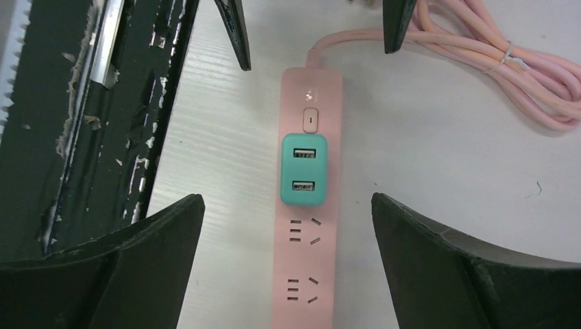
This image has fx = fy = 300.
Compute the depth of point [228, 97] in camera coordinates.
9.3 inches

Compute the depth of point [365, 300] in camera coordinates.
9.3 inches

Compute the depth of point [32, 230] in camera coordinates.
8.9 inches

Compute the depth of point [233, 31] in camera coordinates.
6.1 inches

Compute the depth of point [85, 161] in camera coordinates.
9.1 inches

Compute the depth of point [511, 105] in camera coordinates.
9.5 inches

